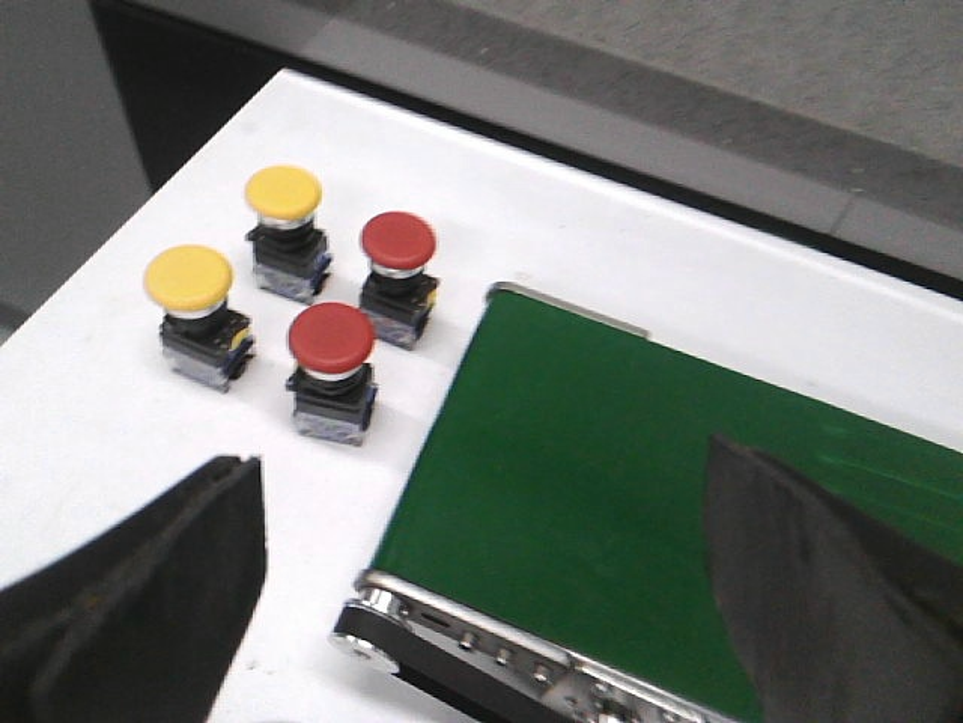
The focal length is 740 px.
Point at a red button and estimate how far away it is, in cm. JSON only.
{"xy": [333, 335], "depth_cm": 33.0}
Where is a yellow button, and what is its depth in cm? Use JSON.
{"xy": [282, 192], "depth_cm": 38.1}
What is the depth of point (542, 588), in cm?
28.0
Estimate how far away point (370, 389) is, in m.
0.369
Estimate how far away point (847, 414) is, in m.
0.343
